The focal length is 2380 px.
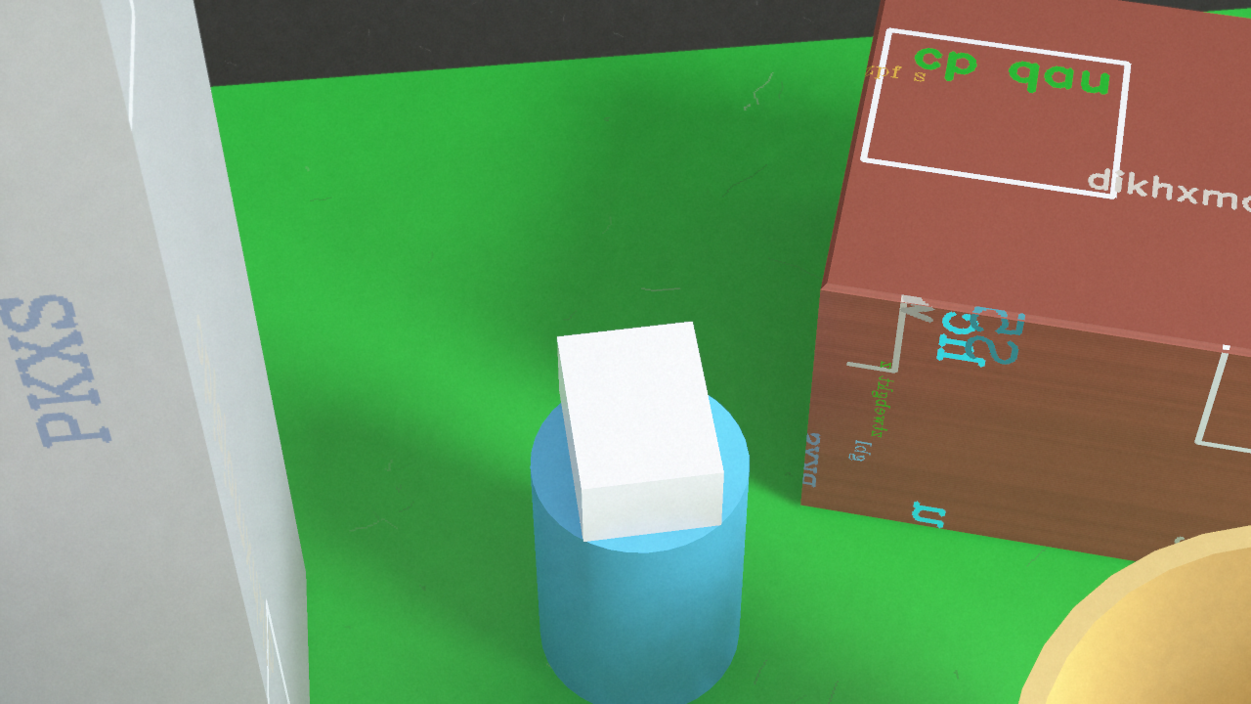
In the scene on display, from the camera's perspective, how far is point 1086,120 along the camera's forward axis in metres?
0.363

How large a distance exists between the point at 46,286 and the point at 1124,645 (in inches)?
5.37

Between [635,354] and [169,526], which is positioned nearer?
[169,526]

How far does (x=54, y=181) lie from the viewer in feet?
0.728

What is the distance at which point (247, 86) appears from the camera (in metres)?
0.447

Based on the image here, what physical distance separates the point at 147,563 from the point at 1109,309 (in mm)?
144

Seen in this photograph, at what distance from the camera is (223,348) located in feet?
0.924

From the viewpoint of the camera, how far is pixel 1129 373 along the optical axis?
34.3cm

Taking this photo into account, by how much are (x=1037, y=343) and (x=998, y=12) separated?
0.064 m

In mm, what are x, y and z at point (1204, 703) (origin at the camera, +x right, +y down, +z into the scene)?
(74, 45, 306)

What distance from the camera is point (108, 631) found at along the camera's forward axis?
11.08 inches

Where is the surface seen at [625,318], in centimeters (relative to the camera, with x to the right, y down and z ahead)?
(0.0, -0.6, 41.1)

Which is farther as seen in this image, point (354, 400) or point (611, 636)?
point (354, 400)

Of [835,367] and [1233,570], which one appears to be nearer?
[1233,570]

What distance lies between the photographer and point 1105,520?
37.1 centimetres

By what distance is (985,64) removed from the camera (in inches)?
14.59

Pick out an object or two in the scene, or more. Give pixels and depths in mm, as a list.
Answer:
- block [639,431]: 325 mm

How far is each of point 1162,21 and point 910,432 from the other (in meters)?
0.078
